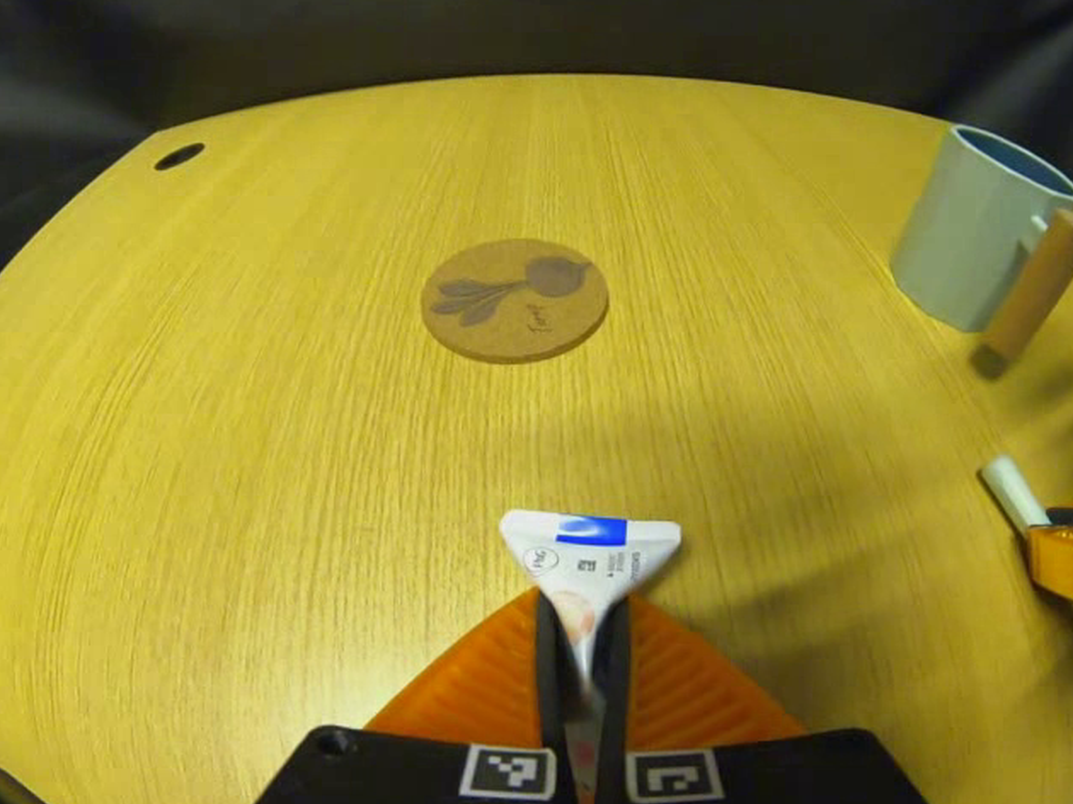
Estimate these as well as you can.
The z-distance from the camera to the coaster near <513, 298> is two hundred forty-three millimetres.
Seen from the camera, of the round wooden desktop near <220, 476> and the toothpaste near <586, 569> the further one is the round wooden desktop.
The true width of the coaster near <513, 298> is eighty-six millimetres.
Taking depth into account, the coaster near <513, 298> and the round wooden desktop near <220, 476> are one hundred fifty-five millimetres apart.
